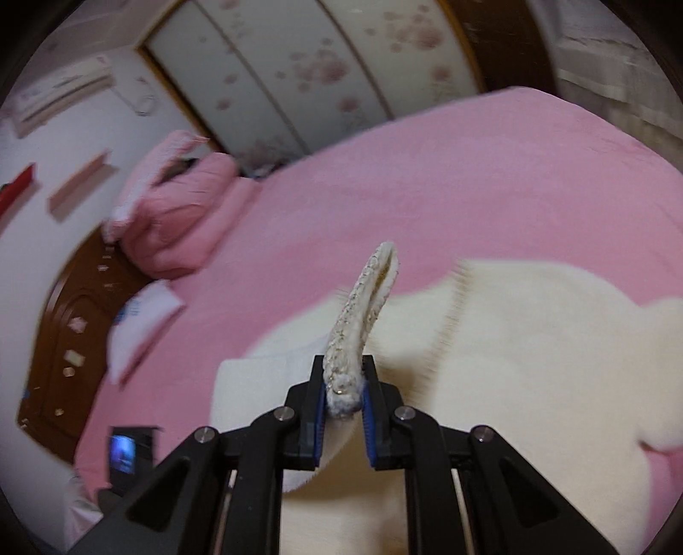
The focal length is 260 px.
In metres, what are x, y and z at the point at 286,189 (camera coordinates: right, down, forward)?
(-0.226, -0.422, 0.998)

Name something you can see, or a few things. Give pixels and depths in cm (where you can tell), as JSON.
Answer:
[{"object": "cardigan", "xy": [534, 363], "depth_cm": 18.5}, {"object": "flowered wardrobe", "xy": [320, 68], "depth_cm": 131.2}, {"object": "pink folded duvet", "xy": [171, 214], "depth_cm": 86.2}, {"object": "brown wooden headboard", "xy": [68, 333]}]

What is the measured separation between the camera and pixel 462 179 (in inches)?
17.52

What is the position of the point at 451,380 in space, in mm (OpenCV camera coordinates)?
(105, 83, 221)

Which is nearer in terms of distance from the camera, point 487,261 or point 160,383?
point 487,261

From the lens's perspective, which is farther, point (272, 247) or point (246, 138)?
point (246, 138)

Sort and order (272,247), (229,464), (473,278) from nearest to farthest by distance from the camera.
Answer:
(229,464), (473,278), (272,247)

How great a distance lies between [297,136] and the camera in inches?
68.55

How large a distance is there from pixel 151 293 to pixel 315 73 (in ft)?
5.621

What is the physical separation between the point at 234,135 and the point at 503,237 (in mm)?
2200

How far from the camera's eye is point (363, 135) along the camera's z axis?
1.019 meters

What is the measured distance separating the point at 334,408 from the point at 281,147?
215.9cm

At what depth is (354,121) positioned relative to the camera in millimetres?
1598

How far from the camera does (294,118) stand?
1.631 m

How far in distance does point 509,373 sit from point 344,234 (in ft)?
1.359

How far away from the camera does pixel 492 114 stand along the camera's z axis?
59.2cm

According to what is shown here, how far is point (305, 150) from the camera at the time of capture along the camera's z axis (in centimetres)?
183.0

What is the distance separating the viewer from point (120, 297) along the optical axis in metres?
0.919
